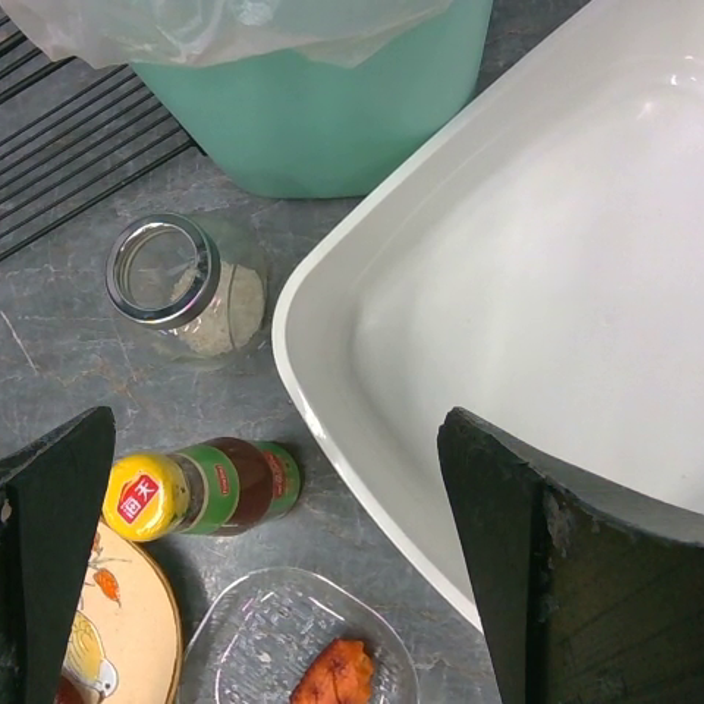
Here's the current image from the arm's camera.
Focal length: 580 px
Query: If the sauce bottle at [204, 492] were pushed sideways toward the image's middle, would it go right or left?
Result: Right.
Query: In a 1x2 grid whose cells are indexed by decreasing x, which cell contains the sauce bottle at [204, 492], column 1 or column 0?
Result: Column 1.
Query: Would the part of the smooth white tub at [578, 294] survive a crop that discards the right half of the image?
Result: No.
